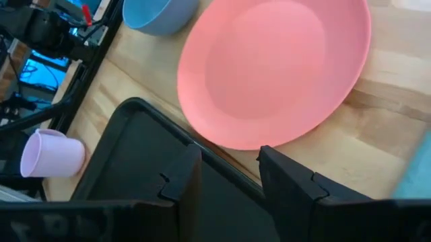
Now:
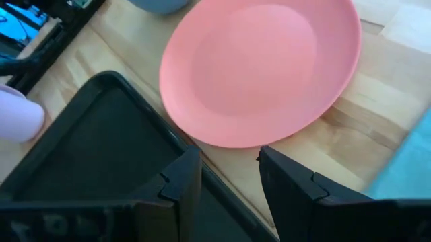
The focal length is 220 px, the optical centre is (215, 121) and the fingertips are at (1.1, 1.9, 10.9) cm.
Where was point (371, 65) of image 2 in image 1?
[386, 39]
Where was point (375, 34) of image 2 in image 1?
[385, 6]
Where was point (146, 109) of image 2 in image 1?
[172, 127]
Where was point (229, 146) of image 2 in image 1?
[254, 149]
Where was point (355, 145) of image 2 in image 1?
[385, 124]
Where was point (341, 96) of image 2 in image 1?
[361, 78]
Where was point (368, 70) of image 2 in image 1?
[384, 46]
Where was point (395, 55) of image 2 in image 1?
[412, 22]
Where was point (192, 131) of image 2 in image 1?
[217, 139]
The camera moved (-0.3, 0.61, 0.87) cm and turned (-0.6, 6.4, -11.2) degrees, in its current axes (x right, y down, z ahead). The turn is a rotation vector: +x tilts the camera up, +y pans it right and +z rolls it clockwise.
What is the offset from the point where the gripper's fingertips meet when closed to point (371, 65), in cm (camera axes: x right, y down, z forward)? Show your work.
Match in image 1: (386, 39)
Lens distortion: small
Corrected for the turn = (386, 39) rotated by (0.6, -6.4, 11.2) degrees = (362, 73)
Shift in x = 362 - 371 = -9 px, too small to triangulate
Estimated depth ≈ 22.6 cm
Right of the camera ≈ 16.3 cm
Down from the camera ≈ -5.8 cm
Offset = (right, down, depth) - fingertips = (16.3, -5.8, 22.6) - (1.1, 1.9, 10.9) = (15.2, -7.7, 11.7) cm
Would the fingertips close on that exact spot? no
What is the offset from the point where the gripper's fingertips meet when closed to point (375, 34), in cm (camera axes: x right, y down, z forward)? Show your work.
Match in image 1: (385, 6)
Lens distortion: small
Corrected for the turn = (385, 6) rotated by (0.6, -6.4, 11.2) degrees = (367, 43)
Shift in y = 43 - 34 = 9 px, too small to triangulate
Estimated depth ≈ 23.5 cm
Right of the camera ≈ 17.4 cm
Down from the camera ≈ -9.4 cm
Offset = (right, down, depth) - fingertips = (17.4, -9.4, 23.5) - (1.1, 1.9, 10.9) = (16.3, -11.3, 12.6) cm
Would the fingertips close on that exact spot? no
